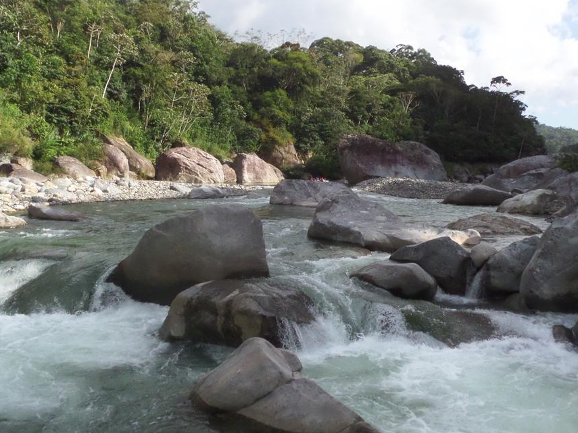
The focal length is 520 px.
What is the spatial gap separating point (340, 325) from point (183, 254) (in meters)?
2.72

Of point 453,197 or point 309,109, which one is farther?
point 309,109

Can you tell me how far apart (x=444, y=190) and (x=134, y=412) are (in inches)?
1045

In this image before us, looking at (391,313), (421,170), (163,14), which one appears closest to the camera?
(391,313)

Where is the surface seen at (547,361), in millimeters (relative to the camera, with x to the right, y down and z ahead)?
(3382, 1891, 6866)

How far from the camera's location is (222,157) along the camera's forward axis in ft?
124

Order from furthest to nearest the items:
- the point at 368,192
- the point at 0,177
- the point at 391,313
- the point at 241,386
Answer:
the point at 368,192, the point at 0,177, the point at 391,313, the point at 241,386

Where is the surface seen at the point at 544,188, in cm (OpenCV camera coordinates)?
(1050, -118, 2125)

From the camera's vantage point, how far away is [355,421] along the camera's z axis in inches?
185

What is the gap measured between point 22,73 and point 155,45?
13496 mm

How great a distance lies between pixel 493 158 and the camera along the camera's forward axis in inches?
1862

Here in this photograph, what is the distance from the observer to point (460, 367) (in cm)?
663

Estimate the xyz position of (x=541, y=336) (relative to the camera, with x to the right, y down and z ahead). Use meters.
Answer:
(3.60, 1.71, 7.48)

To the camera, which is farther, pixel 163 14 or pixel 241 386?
pixel 163 14

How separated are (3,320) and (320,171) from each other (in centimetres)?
3316

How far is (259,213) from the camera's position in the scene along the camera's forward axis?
18448mm

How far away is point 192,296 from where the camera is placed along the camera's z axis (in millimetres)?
7344

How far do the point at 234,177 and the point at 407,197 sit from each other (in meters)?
12.0

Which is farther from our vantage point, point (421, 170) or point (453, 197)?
point (421, 170)

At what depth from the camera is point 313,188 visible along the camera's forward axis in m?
21.6

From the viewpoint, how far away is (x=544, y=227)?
47.8ft

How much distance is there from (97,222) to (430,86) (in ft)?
143

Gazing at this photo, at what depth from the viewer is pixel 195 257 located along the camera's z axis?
8298 millimetres
